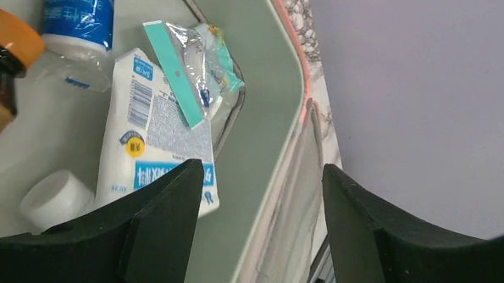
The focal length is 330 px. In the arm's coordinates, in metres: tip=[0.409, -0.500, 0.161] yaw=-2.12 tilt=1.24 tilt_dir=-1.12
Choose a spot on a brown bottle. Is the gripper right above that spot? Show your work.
Brown bottle: pixel (21, 44)
Where the gripper would land: (140, 166)
Error right in the picture ≈ -0.059 m
Error up in the picture ≈ 0.060 m
Picture right, in the arm's axes = (cos(yaw), sin(yaw)) = (cos(-2.12), sin(-2.12)) = (-0.522, -0.853)
Picture up, in the arm's axes = (-sin(yaw), cos(yaw)) = (0.853, -0.522)
Move = error right · picture right + error up · picture up = -0.059 · (-0.522, -0.853) + 0.060 · (0.853, -0.522) = (0.082, 0.019) m
Target = tip + move = (0.409, -0.500) + (0.082, 0.019) = (0.491, -0.481) m
Length of the move = √(0.082² + 0.019²) = 0.084 m
Lined up (within 0.02 m)? 0.084 ≥ 0.02, so no
